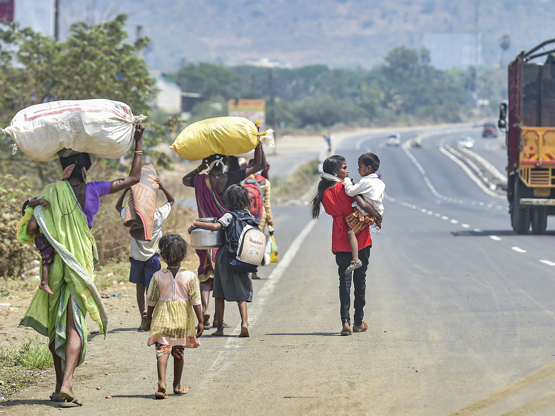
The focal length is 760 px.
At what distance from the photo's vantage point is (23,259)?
11.1 metres

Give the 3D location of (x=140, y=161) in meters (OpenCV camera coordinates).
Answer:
(-1.07, -0.37, 5.94)

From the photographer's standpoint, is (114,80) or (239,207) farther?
(114,80)

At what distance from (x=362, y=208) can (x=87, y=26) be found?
1491cm

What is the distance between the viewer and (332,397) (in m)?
5.26

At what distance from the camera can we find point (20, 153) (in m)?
16.9

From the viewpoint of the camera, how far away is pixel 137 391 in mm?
5706

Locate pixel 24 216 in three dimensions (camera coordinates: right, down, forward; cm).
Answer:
(-186, 6, 556)

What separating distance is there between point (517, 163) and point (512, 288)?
8.14m

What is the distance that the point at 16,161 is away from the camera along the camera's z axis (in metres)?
17.7

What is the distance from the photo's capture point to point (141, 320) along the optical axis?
8.64 meters

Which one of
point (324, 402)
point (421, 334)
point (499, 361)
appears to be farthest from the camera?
point (421, 334)

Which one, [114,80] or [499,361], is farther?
[114,80]

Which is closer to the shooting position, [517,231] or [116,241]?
[116,241]

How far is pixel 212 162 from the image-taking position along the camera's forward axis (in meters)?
7.94

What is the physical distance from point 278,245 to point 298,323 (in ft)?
30.3

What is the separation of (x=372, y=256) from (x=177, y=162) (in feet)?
181

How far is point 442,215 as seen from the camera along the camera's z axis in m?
29.8

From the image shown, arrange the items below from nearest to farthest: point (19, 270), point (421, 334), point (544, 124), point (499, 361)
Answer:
1. point (499, 361)
2. point (421, 334)
3. point (19, 270)
4. point (544, 124)

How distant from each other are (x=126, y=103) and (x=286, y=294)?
11579 millimetres

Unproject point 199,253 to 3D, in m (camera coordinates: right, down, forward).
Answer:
(-0.82, 0.48, 7.94)

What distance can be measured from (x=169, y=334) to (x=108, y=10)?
889 inches

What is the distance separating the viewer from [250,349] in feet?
22.8
